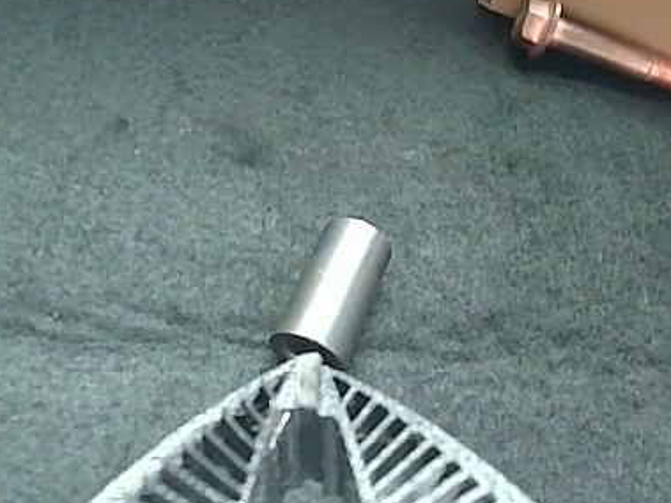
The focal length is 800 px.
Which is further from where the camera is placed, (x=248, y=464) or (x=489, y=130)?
(x=489, y=130)

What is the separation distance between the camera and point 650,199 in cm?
23.2

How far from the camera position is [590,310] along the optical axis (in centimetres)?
20.7

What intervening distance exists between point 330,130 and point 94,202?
64 mm

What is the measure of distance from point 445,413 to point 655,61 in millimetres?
143

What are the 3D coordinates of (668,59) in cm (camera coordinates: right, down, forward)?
(10.7, -6.2, 25.5)

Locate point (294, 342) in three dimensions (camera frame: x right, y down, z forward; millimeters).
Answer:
(-9, 20, 175)

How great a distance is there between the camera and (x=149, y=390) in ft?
0.569

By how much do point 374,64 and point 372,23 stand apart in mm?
16

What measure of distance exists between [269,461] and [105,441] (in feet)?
0.228

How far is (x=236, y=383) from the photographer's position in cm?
17.8

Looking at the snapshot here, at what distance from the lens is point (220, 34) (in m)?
0.228

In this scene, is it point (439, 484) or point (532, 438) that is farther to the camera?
point (532, 438)

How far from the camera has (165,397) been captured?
0.173 m

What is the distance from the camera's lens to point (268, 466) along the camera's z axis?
0.351 feet

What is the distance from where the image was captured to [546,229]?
0.716ft

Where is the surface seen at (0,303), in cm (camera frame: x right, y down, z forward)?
(-7.1, 1.1, 17.7)

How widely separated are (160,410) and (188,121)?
0.257 feet

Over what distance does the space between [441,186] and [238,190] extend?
5.5 centimetres

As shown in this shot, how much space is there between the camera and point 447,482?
0.097 m

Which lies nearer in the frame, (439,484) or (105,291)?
(439,484)
